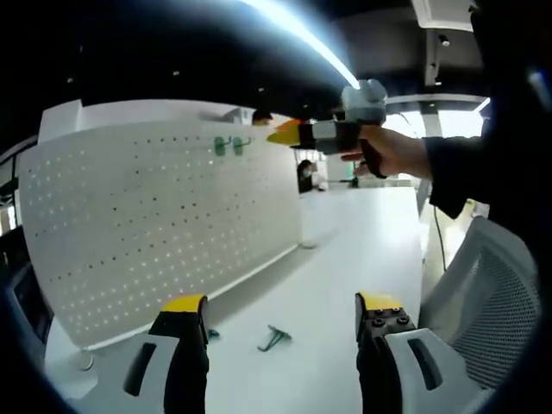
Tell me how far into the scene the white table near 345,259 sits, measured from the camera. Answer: about 17.9 inches
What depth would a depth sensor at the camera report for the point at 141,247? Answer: about 9.6 inches
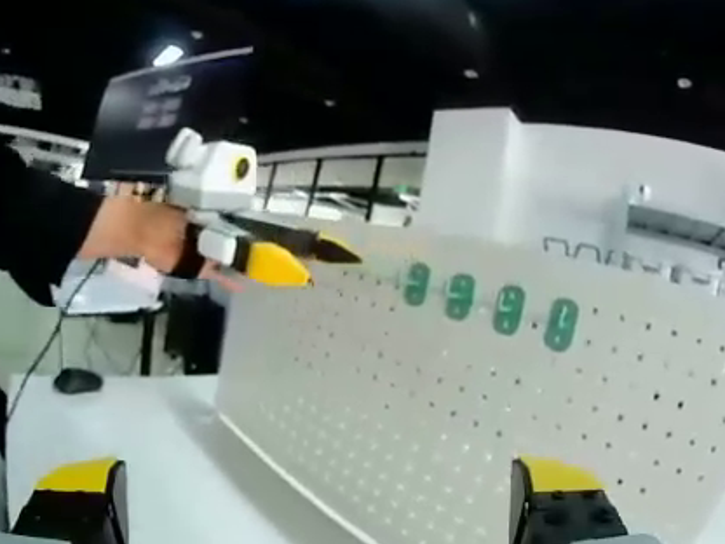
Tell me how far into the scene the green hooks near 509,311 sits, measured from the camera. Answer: about 12.4 inches
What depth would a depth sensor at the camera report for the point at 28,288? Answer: about 9.6 inches
